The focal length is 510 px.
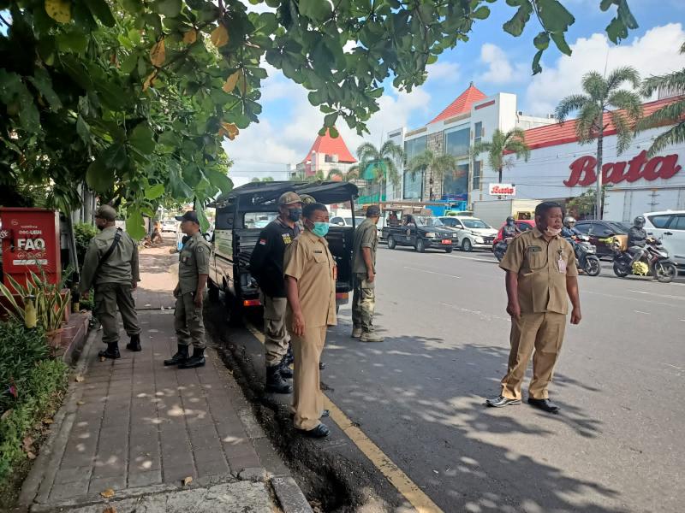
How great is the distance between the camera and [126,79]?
285 cm

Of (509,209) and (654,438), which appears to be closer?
(654,438)

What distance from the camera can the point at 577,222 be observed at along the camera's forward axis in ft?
60.6

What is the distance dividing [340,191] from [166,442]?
445 centimetres

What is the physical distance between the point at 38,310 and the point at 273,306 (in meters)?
2.42

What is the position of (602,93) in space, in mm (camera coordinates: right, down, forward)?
(12605, -7912, 24875)

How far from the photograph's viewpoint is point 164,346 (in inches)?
246

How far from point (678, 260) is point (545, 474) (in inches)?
530

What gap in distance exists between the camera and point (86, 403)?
4.31m

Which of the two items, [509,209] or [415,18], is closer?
[415,18]

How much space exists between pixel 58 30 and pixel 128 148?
59 cm

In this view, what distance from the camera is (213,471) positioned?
320 centimetres

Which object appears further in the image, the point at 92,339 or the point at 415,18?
the point at 92,339

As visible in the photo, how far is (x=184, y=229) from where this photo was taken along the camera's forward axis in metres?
5.30

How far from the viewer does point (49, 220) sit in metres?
5.95

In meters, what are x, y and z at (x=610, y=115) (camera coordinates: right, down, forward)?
(13.46, -7.09, 25.80)

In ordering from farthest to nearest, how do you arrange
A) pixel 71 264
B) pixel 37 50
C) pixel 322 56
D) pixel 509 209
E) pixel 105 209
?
1. pixel 509 209
2. pixel 71 264
3. pixel 105 209
4. pixel 322 56
5. pixel 37 50

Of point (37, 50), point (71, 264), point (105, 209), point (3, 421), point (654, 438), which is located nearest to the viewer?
point (37, 50)

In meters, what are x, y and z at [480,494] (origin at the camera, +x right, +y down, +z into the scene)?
(0.83, 1.43, 3.08)

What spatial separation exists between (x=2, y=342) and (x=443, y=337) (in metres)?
4.99

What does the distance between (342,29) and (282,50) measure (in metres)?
0.54

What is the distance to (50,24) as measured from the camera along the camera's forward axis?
6.23 ft

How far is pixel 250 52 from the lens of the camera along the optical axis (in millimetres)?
3043
